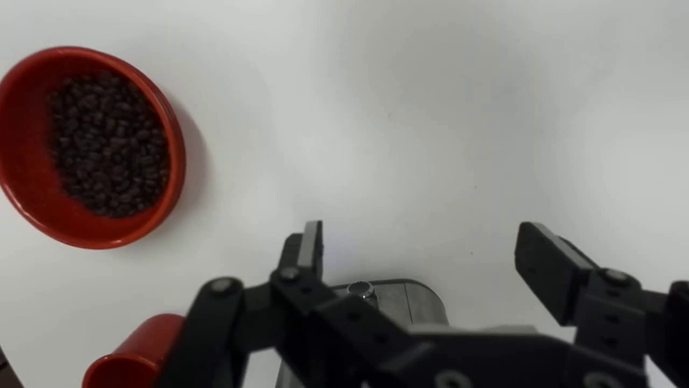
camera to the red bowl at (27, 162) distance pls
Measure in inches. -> 14.1 in.
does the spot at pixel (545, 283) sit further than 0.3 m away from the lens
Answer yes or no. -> No.
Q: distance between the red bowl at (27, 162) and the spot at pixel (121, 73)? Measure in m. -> 0.124 m.
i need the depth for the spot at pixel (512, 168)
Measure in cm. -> 36.7 cm.
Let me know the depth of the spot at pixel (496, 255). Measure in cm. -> 38.7 cm.
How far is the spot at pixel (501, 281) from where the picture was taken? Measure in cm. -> 39.3 cm.
